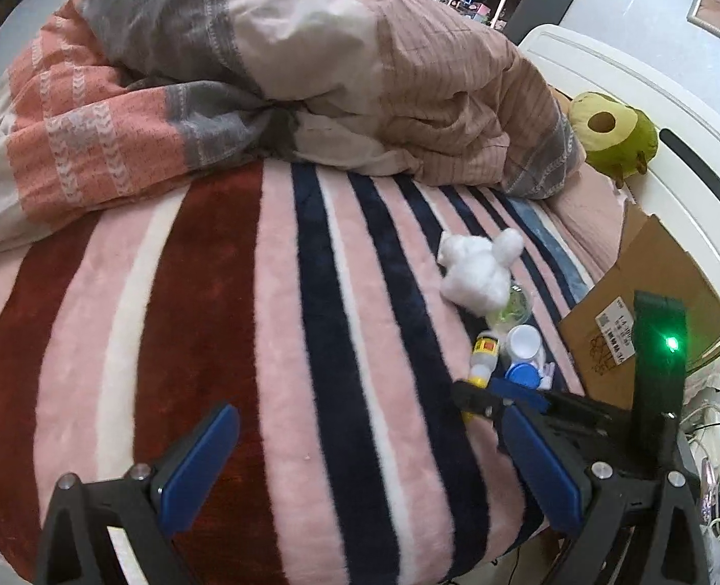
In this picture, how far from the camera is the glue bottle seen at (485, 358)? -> Its depth is about 22.4 centimetres.
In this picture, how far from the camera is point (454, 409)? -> Its depth is about 20.0 centimetres.
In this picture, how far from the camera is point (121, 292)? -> Its depth is about 16.5 centimetres.
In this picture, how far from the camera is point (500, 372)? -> Its depth is about 23.8 centimetres.
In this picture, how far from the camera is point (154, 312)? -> Its depth is about 16.6 centimetres.
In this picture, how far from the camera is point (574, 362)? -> Its depth is about 28.0 centimetres.
